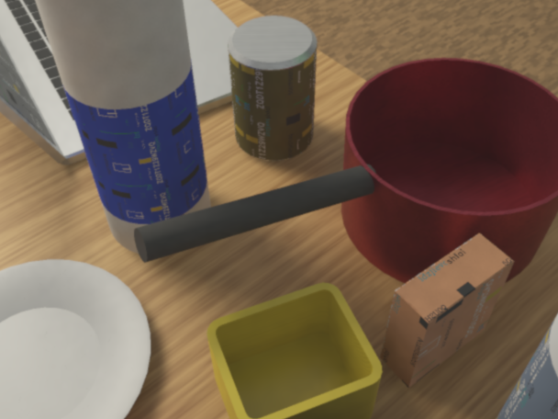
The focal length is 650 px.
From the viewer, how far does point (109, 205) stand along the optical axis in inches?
19.38

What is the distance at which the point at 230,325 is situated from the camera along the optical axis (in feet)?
1.382

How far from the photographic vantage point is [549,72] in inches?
78.89

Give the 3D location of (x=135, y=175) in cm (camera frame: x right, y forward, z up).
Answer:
(-10.1, 45.3, 2.4)

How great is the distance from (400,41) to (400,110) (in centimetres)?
164.5

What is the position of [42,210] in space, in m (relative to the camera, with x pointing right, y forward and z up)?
(-0.206, 0.558, -0.001)

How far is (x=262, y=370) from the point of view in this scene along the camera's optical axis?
0.455 metres

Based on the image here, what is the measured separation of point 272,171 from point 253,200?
0.174m

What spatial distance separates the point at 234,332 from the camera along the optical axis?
42.9 centimetres

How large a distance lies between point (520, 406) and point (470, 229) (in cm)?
13.4

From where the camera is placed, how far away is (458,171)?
0.577 meters

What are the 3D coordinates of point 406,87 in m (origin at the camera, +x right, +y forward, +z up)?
(0.107, 0.549, 0.103)

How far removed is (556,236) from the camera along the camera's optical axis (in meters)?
0.534

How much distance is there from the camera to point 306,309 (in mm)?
444

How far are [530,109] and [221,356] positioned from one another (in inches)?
12.54

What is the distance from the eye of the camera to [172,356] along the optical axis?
1.529ft

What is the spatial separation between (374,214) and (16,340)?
27.8cm

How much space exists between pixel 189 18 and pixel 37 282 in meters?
0.368
